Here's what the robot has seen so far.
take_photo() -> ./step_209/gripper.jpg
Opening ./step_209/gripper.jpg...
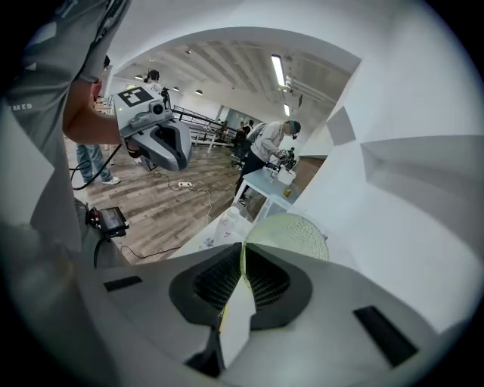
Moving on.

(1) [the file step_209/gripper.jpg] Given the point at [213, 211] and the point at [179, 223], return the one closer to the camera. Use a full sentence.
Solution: Between the point at [213, 211] and the point at [179, 223], the one closer to the camera is the point at [179, 223].
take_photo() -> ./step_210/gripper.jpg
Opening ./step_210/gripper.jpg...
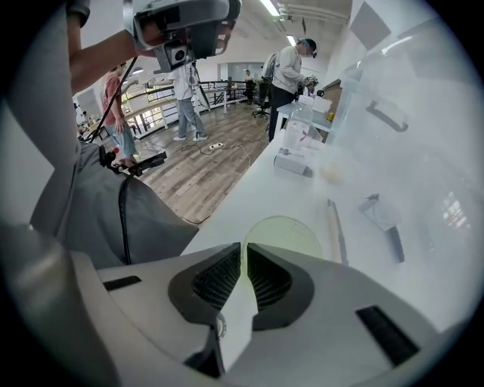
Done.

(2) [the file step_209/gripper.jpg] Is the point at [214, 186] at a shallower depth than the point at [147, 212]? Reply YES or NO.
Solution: NO
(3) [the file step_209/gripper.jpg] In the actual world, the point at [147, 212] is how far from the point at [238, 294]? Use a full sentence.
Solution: The real-world distance between the point at [147, 212] and the point at [238, 294] is approximately 1.39 m.
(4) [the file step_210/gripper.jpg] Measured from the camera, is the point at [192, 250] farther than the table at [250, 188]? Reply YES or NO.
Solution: NO
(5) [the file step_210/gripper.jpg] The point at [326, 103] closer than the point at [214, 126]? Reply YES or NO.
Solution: YES
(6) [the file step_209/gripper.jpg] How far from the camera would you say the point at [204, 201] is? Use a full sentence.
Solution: The point at [204, 201] lies at roughly 1.78 m from the camera.
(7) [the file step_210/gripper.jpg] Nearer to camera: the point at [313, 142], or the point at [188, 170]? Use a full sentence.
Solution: From the camera's viewpoint, the closer of the point at [313, 142] and the point at [188, 170] is the point at [313, 142].
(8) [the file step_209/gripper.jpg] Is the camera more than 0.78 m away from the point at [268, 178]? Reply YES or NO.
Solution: YES
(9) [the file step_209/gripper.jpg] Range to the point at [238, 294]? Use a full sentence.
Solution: The z-distance from the camera to the point at [238, 294] is 0.31 m.
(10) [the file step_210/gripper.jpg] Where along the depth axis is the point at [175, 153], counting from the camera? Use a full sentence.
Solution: The camera sees the point at [175, 153] at a depth of 1.71 m.
